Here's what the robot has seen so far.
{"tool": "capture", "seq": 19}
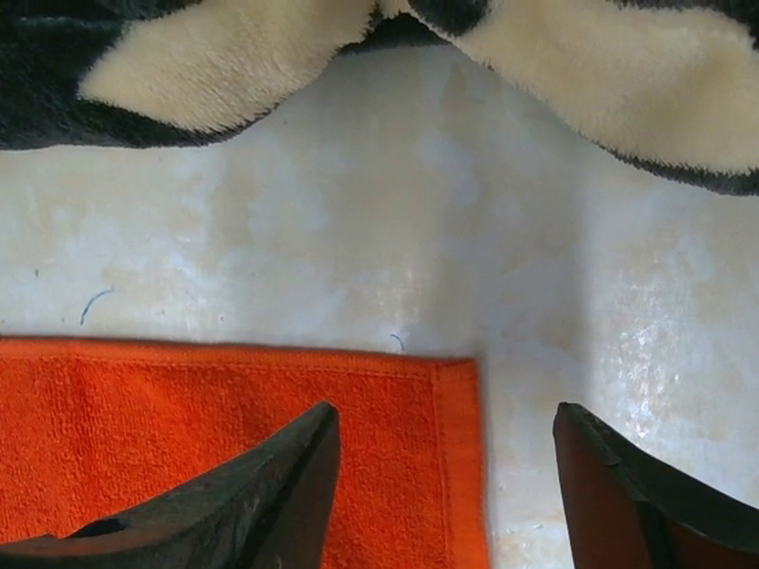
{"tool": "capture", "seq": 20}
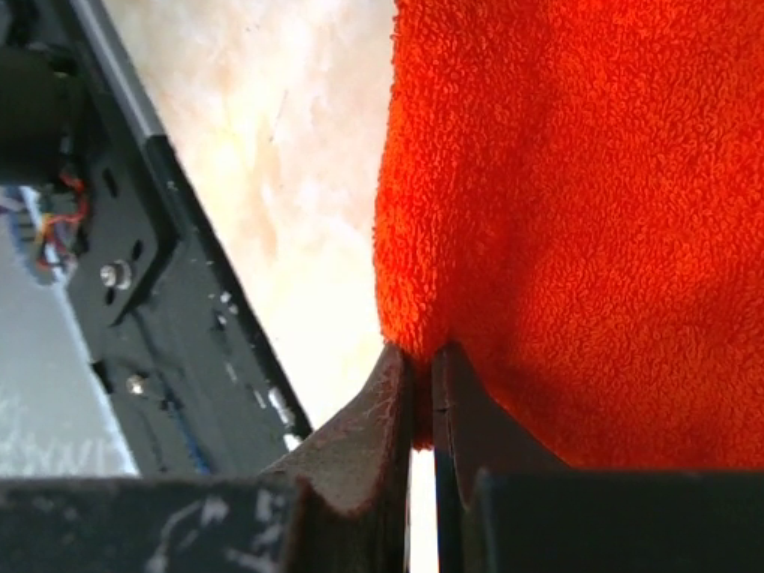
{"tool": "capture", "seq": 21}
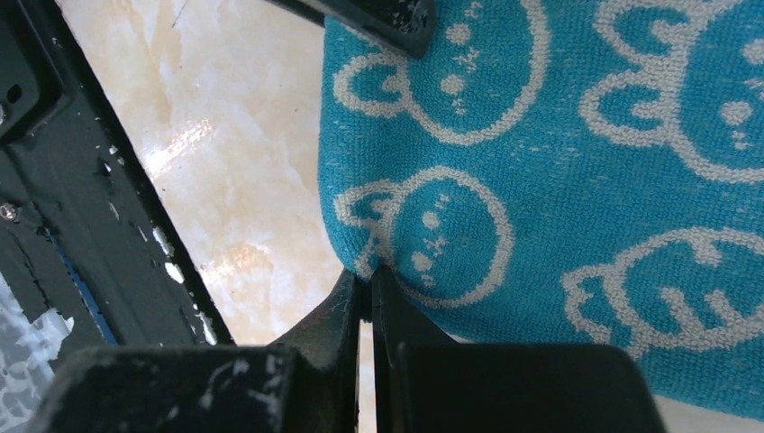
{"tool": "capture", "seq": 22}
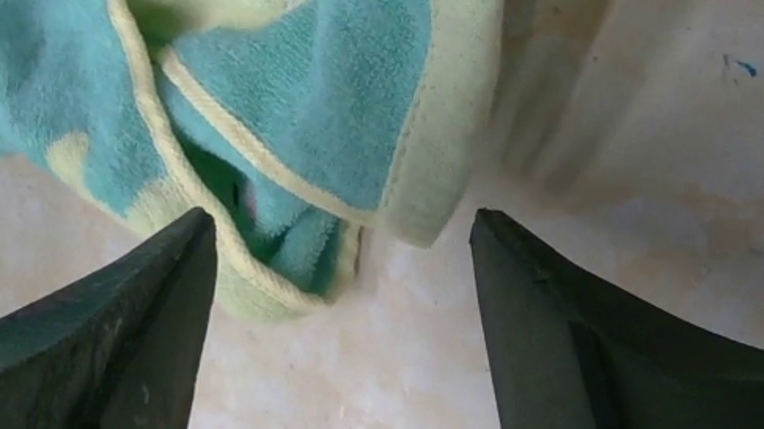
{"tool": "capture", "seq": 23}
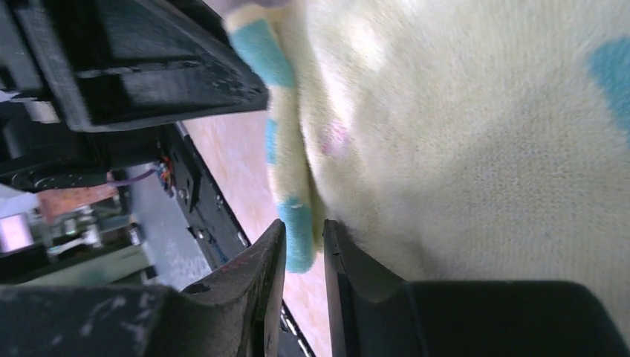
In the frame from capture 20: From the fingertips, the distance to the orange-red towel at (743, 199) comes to 7.3 cm.
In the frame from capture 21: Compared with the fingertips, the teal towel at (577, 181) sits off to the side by 6.3 cm to the right.
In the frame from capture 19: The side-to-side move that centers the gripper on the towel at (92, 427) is 13.0 cm to the left.
